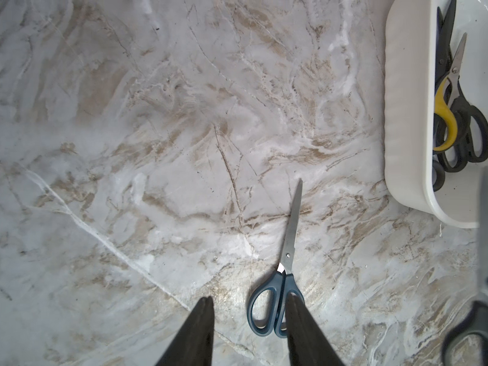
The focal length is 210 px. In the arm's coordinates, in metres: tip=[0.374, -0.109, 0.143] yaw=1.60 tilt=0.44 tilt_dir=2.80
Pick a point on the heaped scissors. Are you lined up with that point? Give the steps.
Heaped scissors: pixel (279, 284)
Going straight down, the gripper lands at: (231, 231)
Gap right in the picture ~ 0.050 m
Gap up in the picture ~ -0.053 m
Picture right, in the arm's axes = (cos(yaw), sin(yaw)) = (cos(1.60), sin(1.60)) = (-0.029, 1.000)
Picture up, in the arm's axes = (-sin(yaw), cos(yaw)) = (-1.000, -0.029)
Move = gap right * picture right + gap up * picture up = 0.050 * (-0.029, 1.000) + (-0.053) * (-1.000, -0.029) = (0.052, 0.052) m
New position = tip + move = (0.374, -0.109) + (0.052, 0.052) = (0.426, -0.057) m
Distance to move = sqrt(0.052**2 + 0.052**2) = 0.074 m
Lined up (within 0.02 m)? 0.074 >= 0.02, so no
